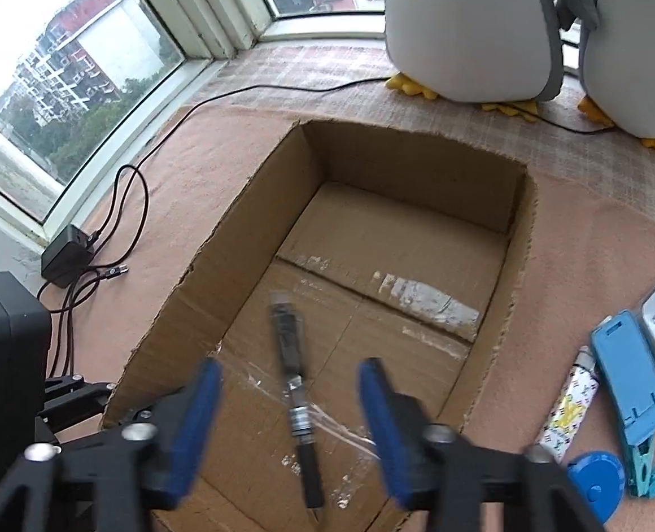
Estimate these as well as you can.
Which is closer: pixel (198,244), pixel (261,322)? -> pixel (261,322)
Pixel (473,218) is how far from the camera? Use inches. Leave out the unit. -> 8.9
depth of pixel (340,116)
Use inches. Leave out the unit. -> 13.1
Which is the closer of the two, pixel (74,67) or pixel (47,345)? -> pixel (47,345)
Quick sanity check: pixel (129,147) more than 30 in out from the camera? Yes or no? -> No.
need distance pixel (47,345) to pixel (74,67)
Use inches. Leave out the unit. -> 18.4
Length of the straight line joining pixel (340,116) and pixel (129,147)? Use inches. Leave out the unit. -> 12.3
